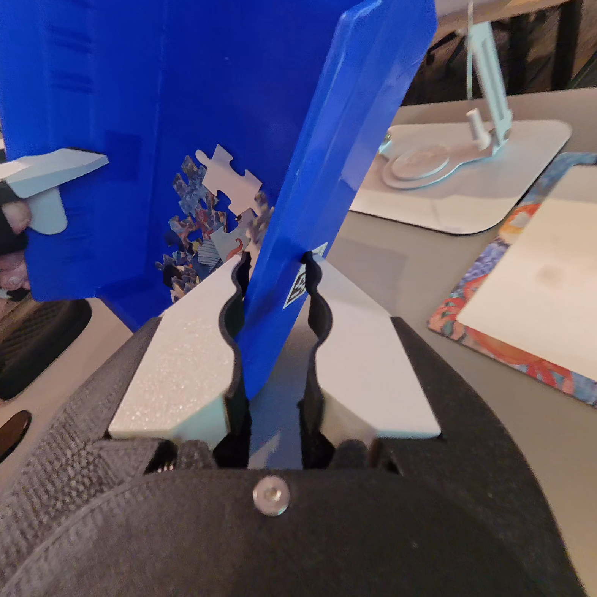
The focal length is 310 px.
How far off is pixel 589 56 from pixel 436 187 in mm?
2085

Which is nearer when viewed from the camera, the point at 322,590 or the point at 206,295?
the point at 322,590

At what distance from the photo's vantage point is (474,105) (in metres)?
0.398

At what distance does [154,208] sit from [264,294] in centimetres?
20.6

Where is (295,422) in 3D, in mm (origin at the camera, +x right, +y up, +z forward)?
(-5, -97, 247)

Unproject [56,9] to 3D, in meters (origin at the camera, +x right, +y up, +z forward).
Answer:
(-0.148, 0.175, 0.166)

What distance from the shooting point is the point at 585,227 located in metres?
0.247

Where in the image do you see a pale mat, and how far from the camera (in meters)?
(464, 203), 0.305 meters

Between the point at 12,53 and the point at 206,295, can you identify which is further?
the point at 12,53

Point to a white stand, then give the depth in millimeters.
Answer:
(484, 77), 247 millimeters

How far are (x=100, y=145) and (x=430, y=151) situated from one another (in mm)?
340

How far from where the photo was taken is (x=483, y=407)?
0.073 m

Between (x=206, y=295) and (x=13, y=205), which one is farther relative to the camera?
(x=13, y=205)

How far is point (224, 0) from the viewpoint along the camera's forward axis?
0.601ft

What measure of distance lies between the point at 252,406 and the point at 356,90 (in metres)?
0.244

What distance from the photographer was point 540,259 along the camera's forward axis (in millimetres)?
246

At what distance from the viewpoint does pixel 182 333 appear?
0.084 m

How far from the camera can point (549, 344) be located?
211 mm

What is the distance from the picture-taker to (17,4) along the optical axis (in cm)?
15.4
